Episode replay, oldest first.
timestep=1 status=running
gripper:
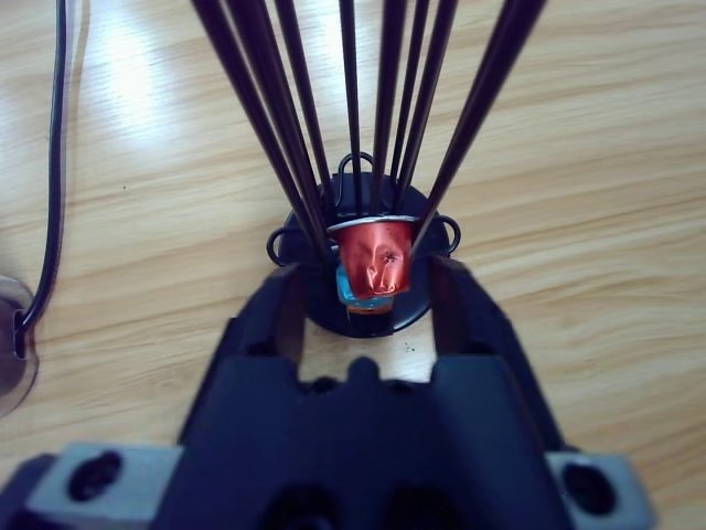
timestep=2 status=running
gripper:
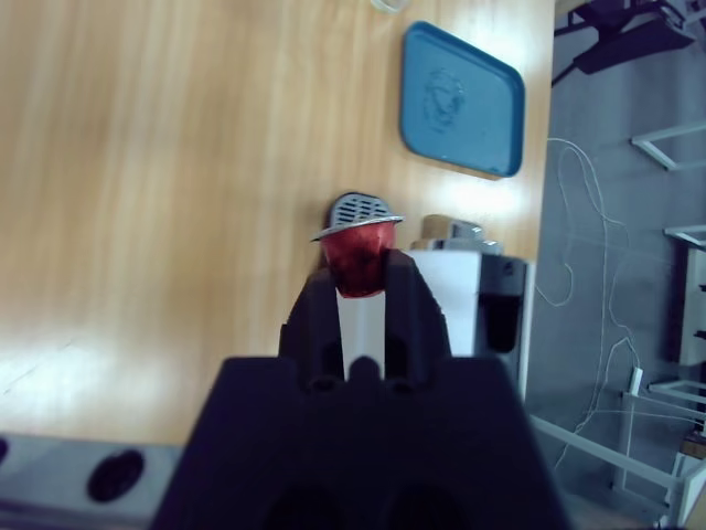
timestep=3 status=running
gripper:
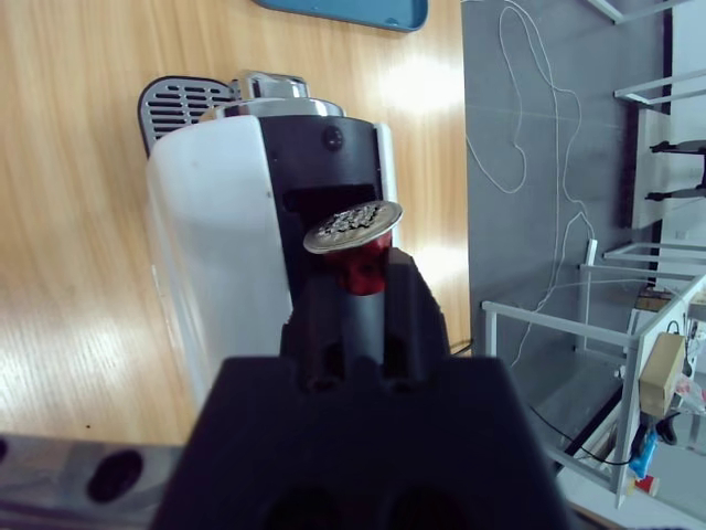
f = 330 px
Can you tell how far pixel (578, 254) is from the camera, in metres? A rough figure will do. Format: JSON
{"value_m": 2.47}
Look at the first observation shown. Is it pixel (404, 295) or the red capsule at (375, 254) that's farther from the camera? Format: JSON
{"value": "pixel (404, 295)"}
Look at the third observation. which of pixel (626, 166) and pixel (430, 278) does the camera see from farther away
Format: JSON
{"value": "pixel (626, 166)"}
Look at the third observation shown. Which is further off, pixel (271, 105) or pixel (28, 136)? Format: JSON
{"value": "pixel (28, 136)"}
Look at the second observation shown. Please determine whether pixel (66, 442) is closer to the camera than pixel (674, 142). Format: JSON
{"value": true}
